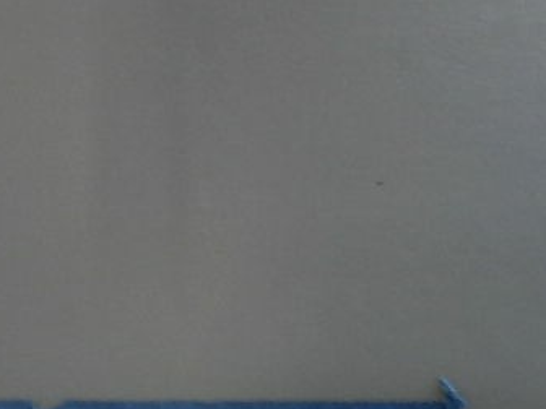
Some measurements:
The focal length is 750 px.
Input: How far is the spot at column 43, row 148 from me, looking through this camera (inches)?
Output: 13.8
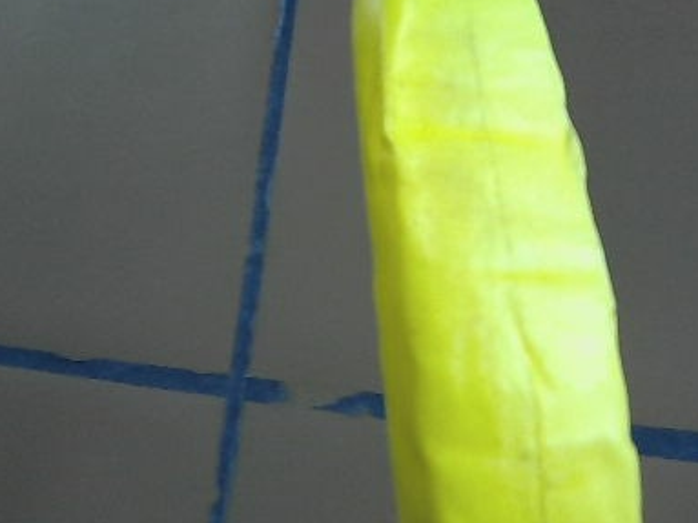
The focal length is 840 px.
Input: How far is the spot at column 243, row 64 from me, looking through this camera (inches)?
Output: 16.0
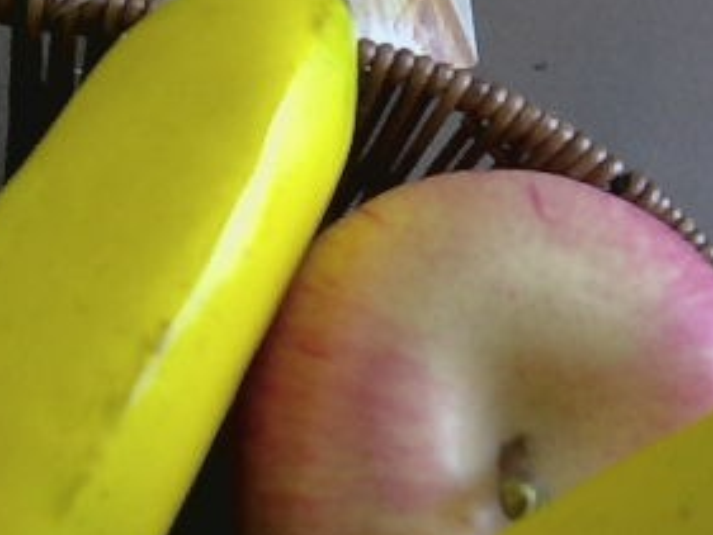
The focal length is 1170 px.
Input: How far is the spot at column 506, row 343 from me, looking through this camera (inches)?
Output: 6.0
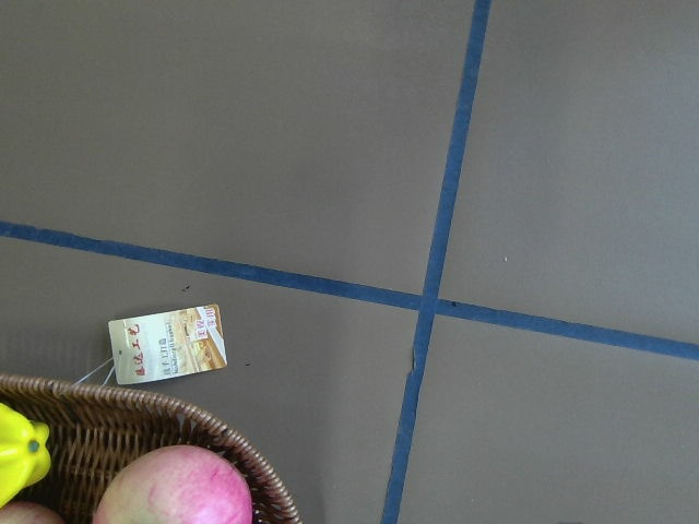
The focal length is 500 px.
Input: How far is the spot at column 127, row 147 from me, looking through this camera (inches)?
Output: 13.4
